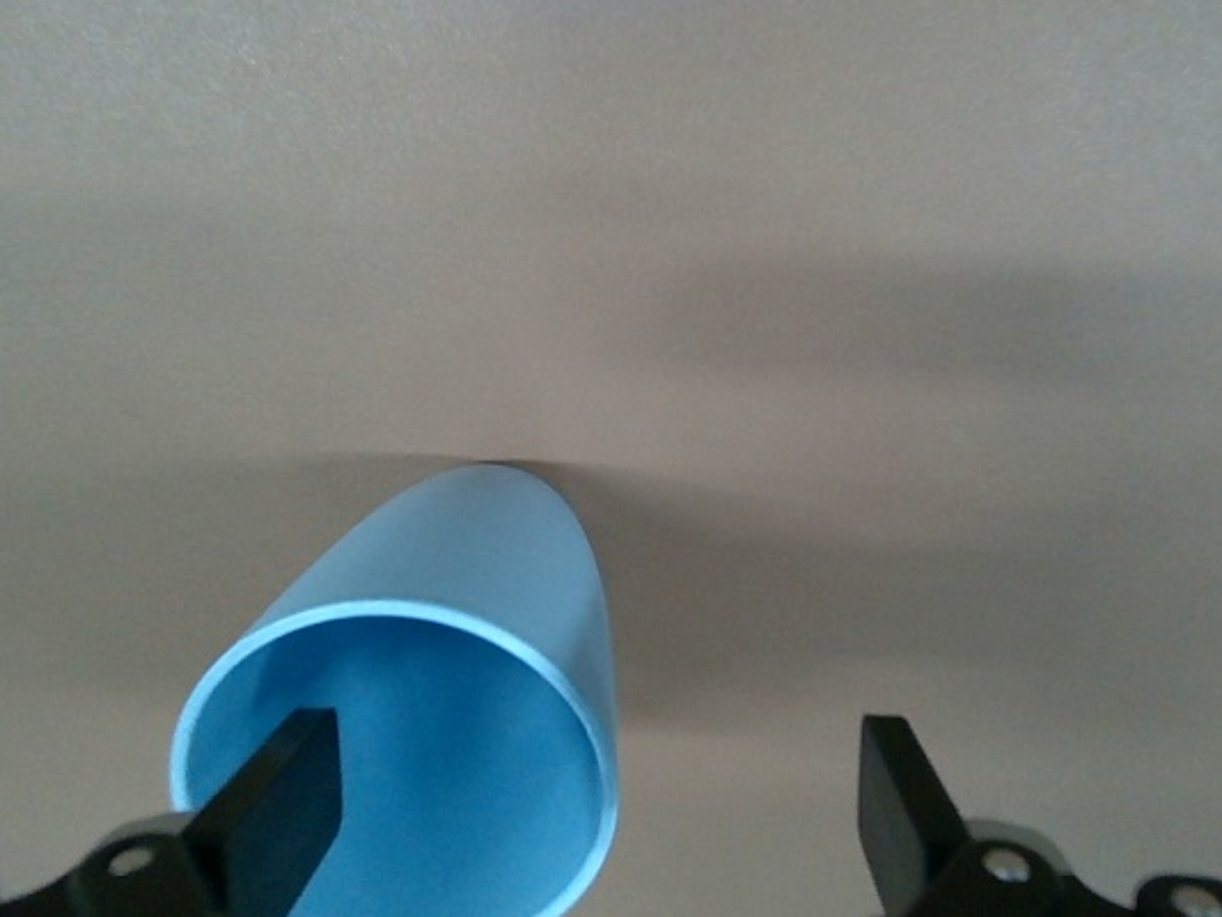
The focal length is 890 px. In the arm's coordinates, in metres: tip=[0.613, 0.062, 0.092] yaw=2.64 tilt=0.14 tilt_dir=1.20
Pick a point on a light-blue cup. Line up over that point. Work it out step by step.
Light-blue cup: at (514, 684)
Spot straight below the gripper: (607, 734)
Error right in the picture ≈ -0.027 m
Error up in the picture ≈ -0.031 m, ignoring height (the point only appears above the landing spot because of the viewpoint)
Picture right, in the arm's axes = (cos(yaw), sin(yaw)) = (cos(2.64), sin(2.64)) = (-0.877, 0.481)
Picture up, in the arm's axes = (-sin(yaw), cos(yaw)) = (-0.481, -0.877)
Move = error right × picture right + error up × picture up = -0.027 × (-0.877, 0.481) + (-0.031) × (-0.481, -0.877) = (0.039, 0.014) m
Target = tip + move = (0.613, 0.062) + (0.039, 0.014) = (0.652, 0.076) m
Distance to move = √(0.039² + 0.014²) = 0.041 m
Already lined up (within 0.02 m)? 0.041 ≥ 0.02, so no
